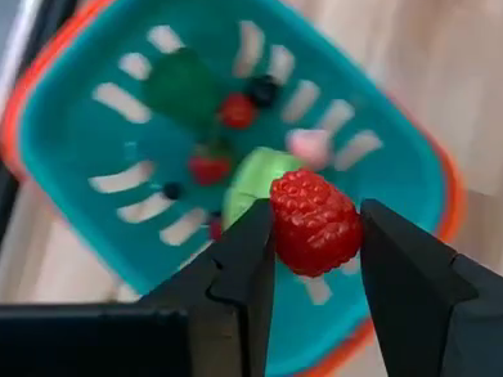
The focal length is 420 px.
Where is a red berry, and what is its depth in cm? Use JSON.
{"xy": [318, 228], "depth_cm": 9.6}
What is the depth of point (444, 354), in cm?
6.1
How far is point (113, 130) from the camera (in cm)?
29.5
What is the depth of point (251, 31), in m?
0.292
